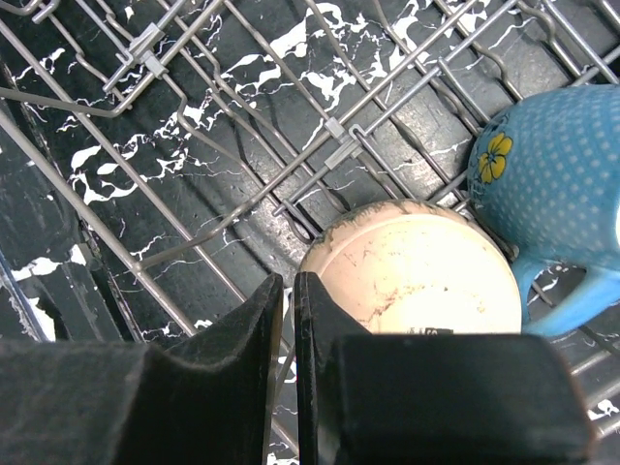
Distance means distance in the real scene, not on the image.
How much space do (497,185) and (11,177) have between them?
0.316 metres

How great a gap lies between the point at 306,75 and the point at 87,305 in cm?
22.6

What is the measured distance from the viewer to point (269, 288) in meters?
0.122

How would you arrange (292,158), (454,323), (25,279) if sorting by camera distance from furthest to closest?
(25,279), (292,158), (454,323)

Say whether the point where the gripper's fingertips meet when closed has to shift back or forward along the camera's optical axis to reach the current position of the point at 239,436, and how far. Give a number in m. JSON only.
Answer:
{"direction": "back", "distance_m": 0.077}

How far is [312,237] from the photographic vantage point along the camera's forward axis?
243 mm

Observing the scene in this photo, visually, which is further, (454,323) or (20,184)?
(20,184)

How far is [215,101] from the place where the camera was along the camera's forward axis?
0.781ft

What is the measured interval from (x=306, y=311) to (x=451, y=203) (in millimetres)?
152

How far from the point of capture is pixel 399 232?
14.5cm

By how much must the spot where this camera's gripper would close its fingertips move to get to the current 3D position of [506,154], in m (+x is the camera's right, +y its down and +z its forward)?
(0.093, -0.052, 0.016)

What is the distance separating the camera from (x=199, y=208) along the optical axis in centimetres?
25.1

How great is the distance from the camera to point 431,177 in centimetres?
22.6

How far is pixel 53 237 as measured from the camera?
274 millimetres

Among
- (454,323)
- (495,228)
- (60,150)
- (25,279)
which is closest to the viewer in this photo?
(454,323)

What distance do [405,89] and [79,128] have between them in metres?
0.214

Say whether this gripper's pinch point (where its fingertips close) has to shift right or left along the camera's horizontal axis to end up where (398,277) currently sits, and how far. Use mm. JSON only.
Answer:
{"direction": "right", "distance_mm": 40}

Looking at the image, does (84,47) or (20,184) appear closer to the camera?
(84,47)

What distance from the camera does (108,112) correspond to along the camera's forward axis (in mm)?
248

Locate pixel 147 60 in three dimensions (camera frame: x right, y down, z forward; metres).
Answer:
(-0.100, -0.108, 0.233)

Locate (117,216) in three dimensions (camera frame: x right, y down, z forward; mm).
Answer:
(-133, -14, 261)

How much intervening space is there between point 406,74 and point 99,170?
209mm

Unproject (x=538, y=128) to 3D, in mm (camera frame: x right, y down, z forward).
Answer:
(92, -43, 152)

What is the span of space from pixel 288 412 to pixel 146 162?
0.197 m

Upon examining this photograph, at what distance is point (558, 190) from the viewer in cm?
13.2

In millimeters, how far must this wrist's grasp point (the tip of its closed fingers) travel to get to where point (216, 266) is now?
117

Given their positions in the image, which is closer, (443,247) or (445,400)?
(445,400)
